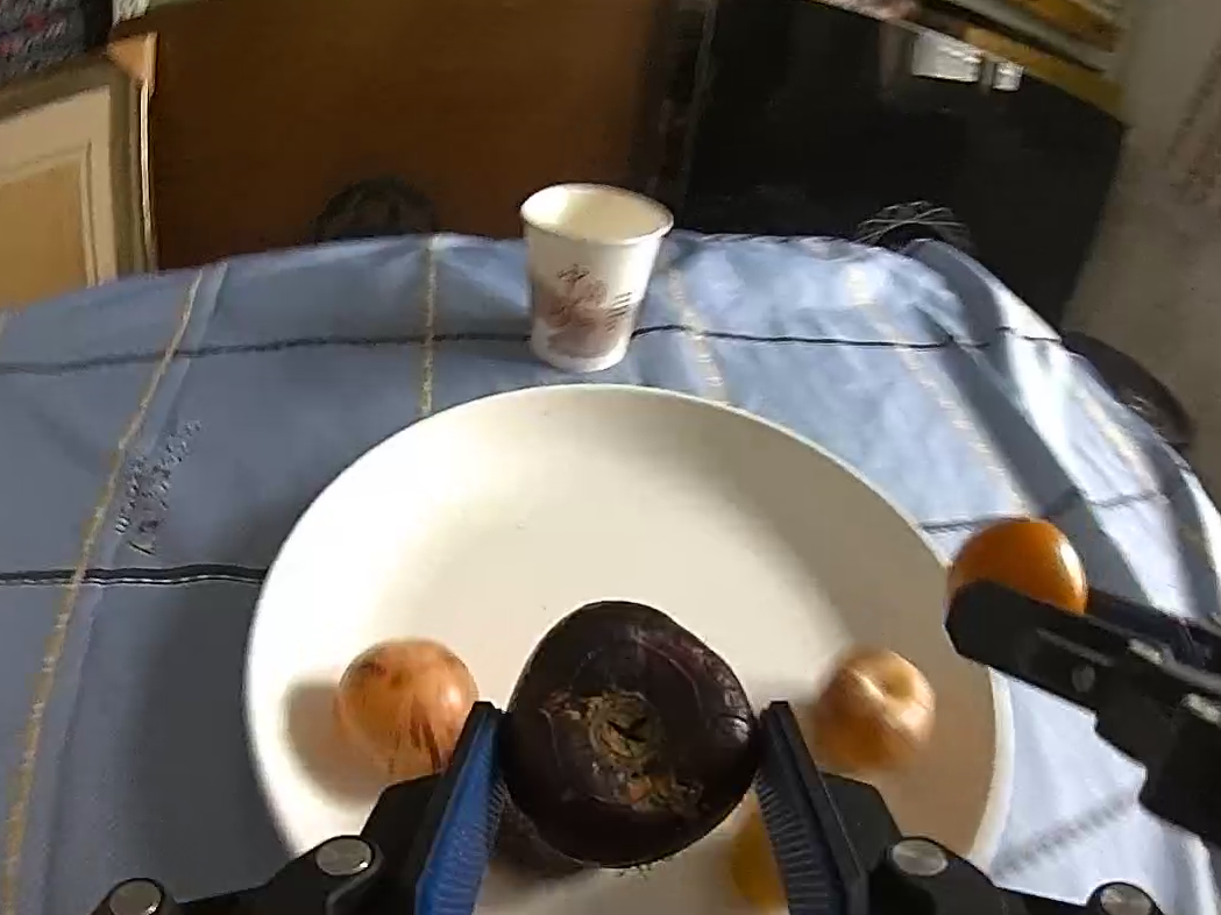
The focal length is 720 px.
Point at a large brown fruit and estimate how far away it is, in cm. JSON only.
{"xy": [629, 743], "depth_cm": 11.0}
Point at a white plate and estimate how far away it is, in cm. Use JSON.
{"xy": [506, 511], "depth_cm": 28.7}
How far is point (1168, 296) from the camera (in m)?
1.15
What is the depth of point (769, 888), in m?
0.18
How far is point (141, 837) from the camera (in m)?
0.18
